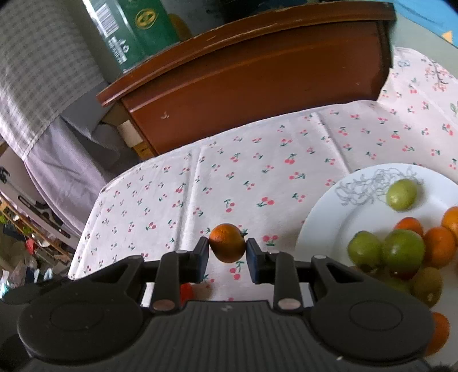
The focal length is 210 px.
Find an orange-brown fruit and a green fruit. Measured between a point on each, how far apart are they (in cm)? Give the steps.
Orange-brown fruit: at (228, 245), depth ≈ 13.1 cm
Green fruit: at (401, 195), depth ≈ 13.9 cm
Gap in the image plane ≈ 15.5 cm
Depth gap = 13.9 - 13.1 = 0.8 cm
Total distance = √(gap in the image plane² + depth gap²) = √(15.5² + 0.8²) = 15.5 cm
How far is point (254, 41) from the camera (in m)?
0.234
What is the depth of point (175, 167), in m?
0.343
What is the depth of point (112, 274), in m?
0.072
